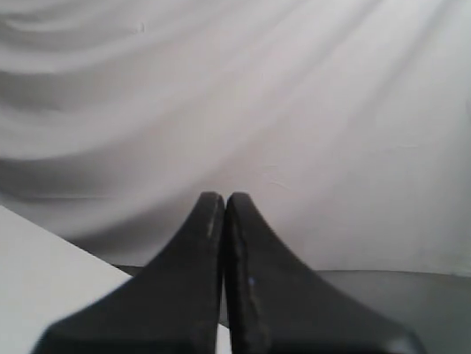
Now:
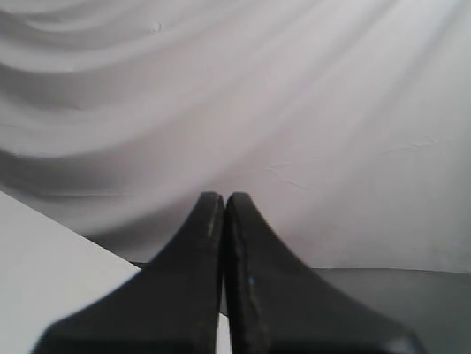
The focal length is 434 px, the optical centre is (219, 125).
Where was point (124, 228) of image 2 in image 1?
[109, 231]
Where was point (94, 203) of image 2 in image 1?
[79, 206]
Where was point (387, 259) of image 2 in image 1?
[373, 259]
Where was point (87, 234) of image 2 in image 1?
[71, 239]
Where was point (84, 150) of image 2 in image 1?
[67, 152]
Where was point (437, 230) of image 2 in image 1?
[423, 230]
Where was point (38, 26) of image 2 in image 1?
[18, 26]
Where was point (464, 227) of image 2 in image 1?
[449, 227]
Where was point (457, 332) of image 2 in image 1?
[443, 332]
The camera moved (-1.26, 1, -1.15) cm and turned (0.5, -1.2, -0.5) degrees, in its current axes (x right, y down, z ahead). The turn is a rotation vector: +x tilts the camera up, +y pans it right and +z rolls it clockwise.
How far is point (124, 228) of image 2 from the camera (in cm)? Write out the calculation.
Match in image 1: (109, 231)
Lens distortion: small
With the camera's turn undone = (109, 231) rotated by (-0.5, 1.2, 0.5) degrees = (117, 234)
Disparity in x = 117 − 124 = -7 px, too small to triangulate
Estimated depth ≈ 103.5 cm
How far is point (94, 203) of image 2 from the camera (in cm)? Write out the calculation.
Match in image 1: (79, 206)
Lens distortion: small
With the camera's turn undone = (79, 206) rotated by (-0.5, 1.2, 0.5) degrees = (88, 208)
Disparity in x = 88 − 94 = -6 px, too small to triangulate
Estimated depth ≈ 104.9 cm
